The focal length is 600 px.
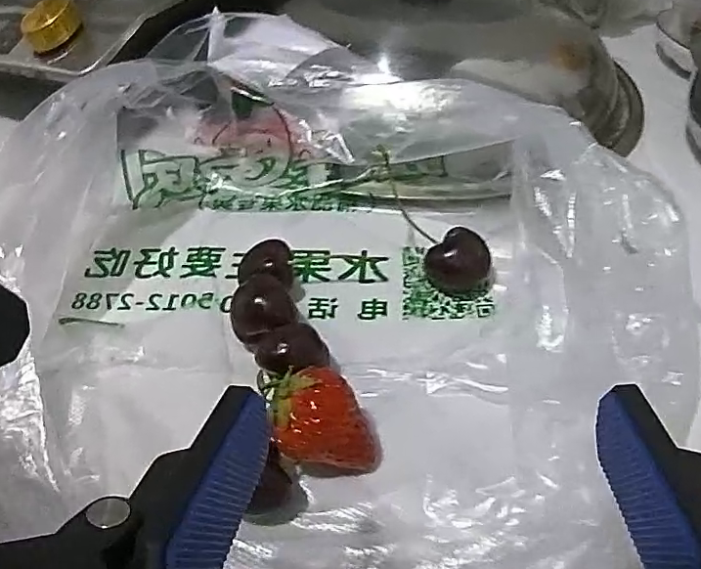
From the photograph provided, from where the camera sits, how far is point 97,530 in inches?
3.02

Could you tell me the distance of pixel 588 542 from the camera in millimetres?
166

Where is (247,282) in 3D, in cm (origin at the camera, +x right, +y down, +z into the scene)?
(-4.2, -0.1, 24.4)

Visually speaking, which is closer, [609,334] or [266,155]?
[609,334]

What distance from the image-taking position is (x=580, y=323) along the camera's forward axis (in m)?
0.20

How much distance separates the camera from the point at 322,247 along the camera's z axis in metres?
0.29

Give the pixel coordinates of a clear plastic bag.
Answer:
[539,279]

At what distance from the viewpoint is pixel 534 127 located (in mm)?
233

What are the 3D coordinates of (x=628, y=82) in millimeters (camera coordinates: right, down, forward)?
(212, -155, 410)

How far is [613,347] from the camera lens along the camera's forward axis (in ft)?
0.59

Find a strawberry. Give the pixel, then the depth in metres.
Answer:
(327, 421), 0.188 metres

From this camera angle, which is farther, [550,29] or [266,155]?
[550,29]

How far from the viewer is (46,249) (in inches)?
9.20

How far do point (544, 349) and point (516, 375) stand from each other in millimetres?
16

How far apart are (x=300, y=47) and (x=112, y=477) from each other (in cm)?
22.1

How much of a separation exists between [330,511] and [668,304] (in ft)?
0.44

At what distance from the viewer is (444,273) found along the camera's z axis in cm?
25.9

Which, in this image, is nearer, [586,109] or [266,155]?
[266,155]

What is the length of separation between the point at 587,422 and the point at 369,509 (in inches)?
3.08
